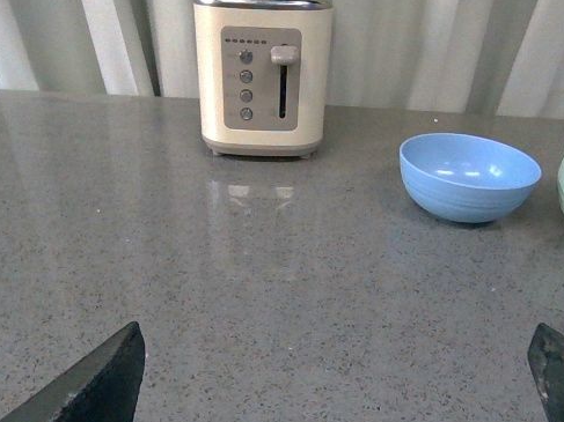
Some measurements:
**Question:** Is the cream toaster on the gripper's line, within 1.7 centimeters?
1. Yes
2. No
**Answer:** 2

